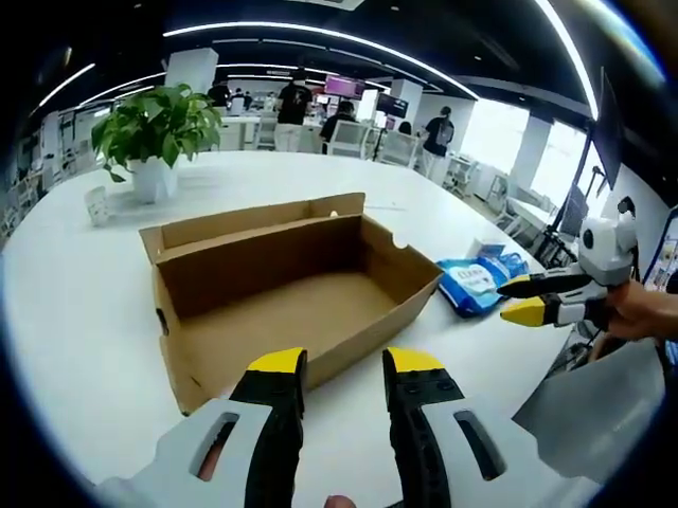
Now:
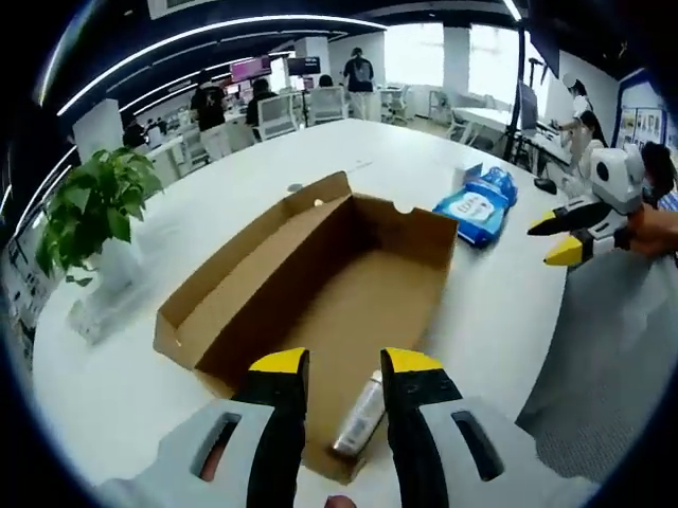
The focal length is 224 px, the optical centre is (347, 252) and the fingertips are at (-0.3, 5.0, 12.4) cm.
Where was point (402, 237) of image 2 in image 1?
[387, 269]
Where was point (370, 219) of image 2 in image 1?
[367, 242]
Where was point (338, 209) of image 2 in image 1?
[343, 219]
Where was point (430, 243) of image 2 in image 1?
[408, 283]
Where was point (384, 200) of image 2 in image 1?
[386, 229]
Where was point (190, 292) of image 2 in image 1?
[191, 230]
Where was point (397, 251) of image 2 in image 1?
[377, 279]
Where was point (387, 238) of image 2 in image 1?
[374, 266]
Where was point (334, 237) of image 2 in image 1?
[328, 242]
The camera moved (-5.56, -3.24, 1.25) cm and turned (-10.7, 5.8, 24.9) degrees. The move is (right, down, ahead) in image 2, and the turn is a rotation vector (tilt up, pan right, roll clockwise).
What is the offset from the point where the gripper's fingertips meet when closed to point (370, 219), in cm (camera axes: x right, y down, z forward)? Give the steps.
Match in image 1: (367, 242)
Lens distortion: small
With the camera's turn undone = (367, 242) rotated by (10.7, -5.8, -24.9) degrees = (330, 198)
Disparity in x = 330 − 370 = -40 px
Pixels from centre = 330 − 347 = -17 px
Depth = (focal length × move right − pixels from centre × move ahead) / disparity = (224 × (-5.56) − (-17) × 1.25) / (-40) = (-1245.44 − (-21.25)) / (-40) = -1224.19 / (-40) = 30.6 cm
Right of the camera = (x − centre x) × depth / focal length = (370 − 347) × 30.6 / 224 = 3.1 cm
Down from the camera = (y − centre y) × depth / focal length = (219 − 252) × 30.6 / 224 = -4.5 cm
Offset = (right, down, depth) − fingertips = (3.1, -4.5, 30.6) − (-0.3, 5.0, 12.4) = (3.4, -9.5, 18.2) cm
Between the fingers? no
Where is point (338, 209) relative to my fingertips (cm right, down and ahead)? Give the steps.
Match in image 1: (343, 219)
Lens distortion: small
With the camera's turn undone = (343, 219) rotated by (10.7, -5.8, -24.9) degrees = (297, 185)
Disparity in x = 297 − 338 = -41 px
Pixels from centre = 297 − 347 = -50 px
Depth = (focal length × move right − pixels from centre × move ahead) / disparity = (224 × (-5.56) − (-50) × 1.25) / (-41) = (-1245.44 − (-62.5)) / (-41) = -1182.94 / (-41) = 28.9 cm
Right of the camera = (x − centre x) × depth / focal length = (338 − 347) × 28.9 / 224 = -1.2 cm
Down from the camera = (y − centre y) × depth / focal length = (209 − 252) × 28.9 / 224 = -5.5 cm
Offset = (right, down, depth) − fingertips = (-1.2, -5.5, 28.9) − (-0.3, 5.0, 12.4) = (-0.9, -10.5, 16.5) cm
Between the fingers? no
